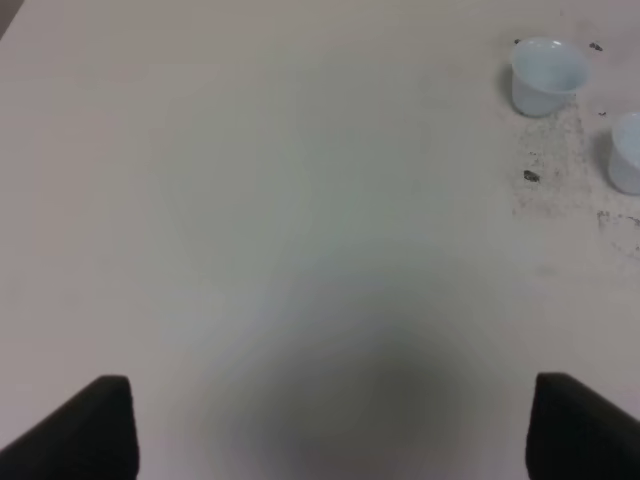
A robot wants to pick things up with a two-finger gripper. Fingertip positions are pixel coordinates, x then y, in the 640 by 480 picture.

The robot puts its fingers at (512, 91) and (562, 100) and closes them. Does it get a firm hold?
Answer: No

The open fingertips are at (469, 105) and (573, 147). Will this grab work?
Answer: No

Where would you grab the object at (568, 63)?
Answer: [[488, 70], [589, 109]]

